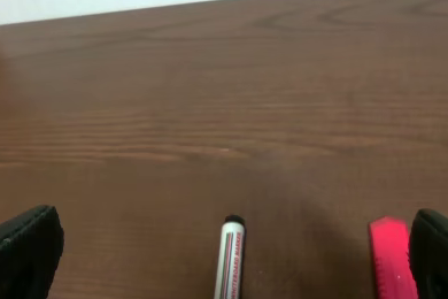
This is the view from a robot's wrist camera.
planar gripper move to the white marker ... Right by 0.002 m / down by 0.128 m.
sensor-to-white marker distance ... 0.242 m.
